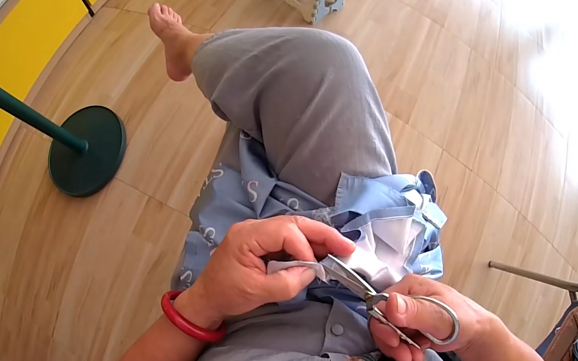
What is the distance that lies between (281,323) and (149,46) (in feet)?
3.509

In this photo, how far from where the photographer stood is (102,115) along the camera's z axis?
0.836 meters

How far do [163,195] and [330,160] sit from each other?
0.678 meters

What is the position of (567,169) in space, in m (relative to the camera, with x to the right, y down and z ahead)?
(1.416, -0.161, 1.074)

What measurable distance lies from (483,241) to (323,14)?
996 millimetres

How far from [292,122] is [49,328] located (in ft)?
3.433

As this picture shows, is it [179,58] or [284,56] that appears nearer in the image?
[284,56]

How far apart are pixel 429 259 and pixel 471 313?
138 mm

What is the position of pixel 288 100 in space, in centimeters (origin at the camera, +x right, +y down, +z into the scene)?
(-0.1, -8.1, 29.8)

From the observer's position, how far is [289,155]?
32.7 cm

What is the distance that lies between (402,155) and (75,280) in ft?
3.697

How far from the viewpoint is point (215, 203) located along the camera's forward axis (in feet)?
1.209

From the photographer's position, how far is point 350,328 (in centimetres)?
26.2

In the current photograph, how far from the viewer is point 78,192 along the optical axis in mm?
803

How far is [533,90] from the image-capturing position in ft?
3.714

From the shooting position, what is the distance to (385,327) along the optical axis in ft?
0.686

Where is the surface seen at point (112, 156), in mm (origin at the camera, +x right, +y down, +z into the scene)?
(-536, -97, 824)

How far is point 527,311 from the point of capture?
90.3cm

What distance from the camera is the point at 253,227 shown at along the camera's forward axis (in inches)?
8.86
